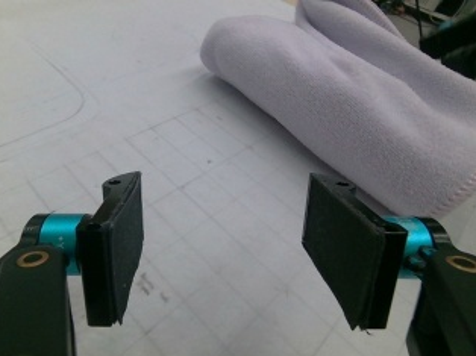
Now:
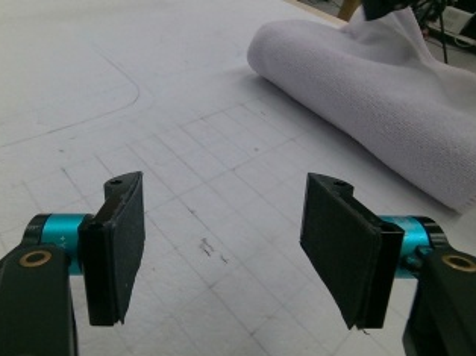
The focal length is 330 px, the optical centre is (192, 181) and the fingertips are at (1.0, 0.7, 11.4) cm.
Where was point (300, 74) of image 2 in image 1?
[256, 75]
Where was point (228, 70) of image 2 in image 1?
[184, 69]
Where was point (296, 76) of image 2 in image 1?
[252, 77]
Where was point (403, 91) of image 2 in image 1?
[373, 90]
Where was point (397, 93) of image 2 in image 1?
[366, 92]
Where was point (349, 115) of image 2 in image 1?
[308, 119]
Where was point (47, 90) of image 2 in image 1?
out of view
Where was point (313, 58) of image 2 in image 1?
[268, 57]
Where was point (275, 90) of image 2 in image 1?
[231, 90]
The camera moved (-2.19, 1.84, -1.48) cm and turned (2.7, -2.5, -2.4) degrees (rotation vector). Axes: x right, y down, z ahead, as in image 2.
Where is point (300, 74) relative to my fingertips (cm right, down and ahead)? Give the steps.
Match in image 1: (256, 75)
Lens distortion: small
With the camera's turn undone = (256, 75) rotated by (-2.7, 2.5, 2.4) degrees = (274, 94)
Disparity in x = 274 − 300 = -26 px
Pixels from centre = 274 − 192 = 82 px
Depth = (focal length × move right − pixels from centre × move ahead) ÷ disparity = (330 × (-2.19) − 82 × (-1.48)) ÷ (-26) = (-722.7 − (-121.36)) ÷ (-26) = -601.34 ÷ (-26) = 23.1 cm
Right of the camera = (x − centre x) × depth ÷ focal length = (300 − 192) × 23.1 ÷ 330 = 7.6 cm
Down from the camera = (y − centre y) × depth ÷ focal length = (74 − 181) × 23.1 ÷ 330 = -7.5 cm
Offset = (right, down, depth) − fingertips = (7.6, -7.5, 23.1) − (1.0, 0.7, 11.4) = (6.6, -8.2, 11.7) cm
Would the fingertips close on that exact spot? no
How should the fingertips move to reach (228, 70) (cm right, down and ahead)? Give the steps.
Match in image 1: (184, 69)
Lens distortion: small
With the camera's turn undone = (184, 69) rotated by (-2.7, 2.5, 2.4) degrees = (203, 86)
Disparity in x = 203 − 228 = -25 px
Pixels from centre = 203 − 192 = 11 px
Depth = (focal length × move right − pixels from centre × move ahead) ÷ disparity = (330 × (-2.19) − 11 × (-1.48)) ÷ (-25) = (-722.7 − (-16.28)) ÷ (-25) = -706.42 ÷ (-25) = 28.3 cm
Right of the camera = (x − centre x) × depth ÷ focal length = (228 − 192) × 28.3 ÷ 330 = 3.1 cm
Down from the camera = (y − centre y) × depth ÷ focal length = (70 − 181) × 28.3 ÷ 330 = -9.5 cm
Offset = (right, down, depth) − fingertips = (3.1, -9.5, 28.3) − (1.0, 0.7, 11.4) = (2.1, -10.2, 16.9) cm
Would the fingertips close on that exact spot? no
